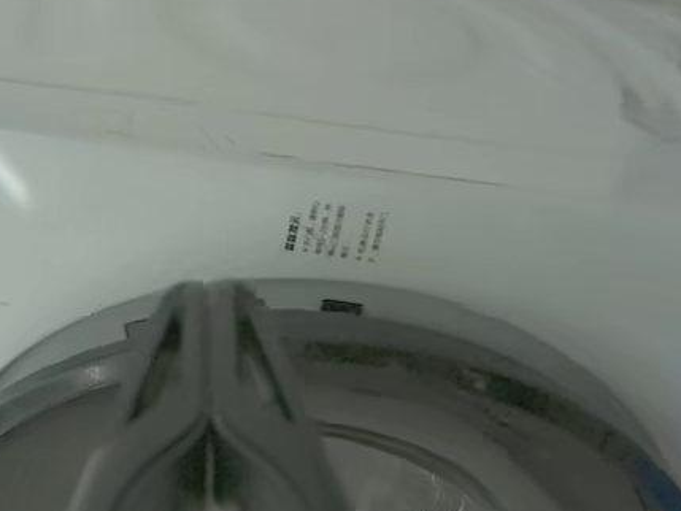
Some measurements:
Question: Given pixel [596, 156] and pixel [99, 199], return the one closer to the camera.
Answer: pixel [99, 199]

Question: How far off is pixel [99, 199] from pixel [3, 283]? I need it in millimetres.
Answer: 77 mm

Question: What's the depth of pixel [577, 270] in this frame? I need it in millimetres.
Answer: 410 mm

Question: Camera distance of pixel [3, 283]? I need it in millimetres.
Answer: 393 mm

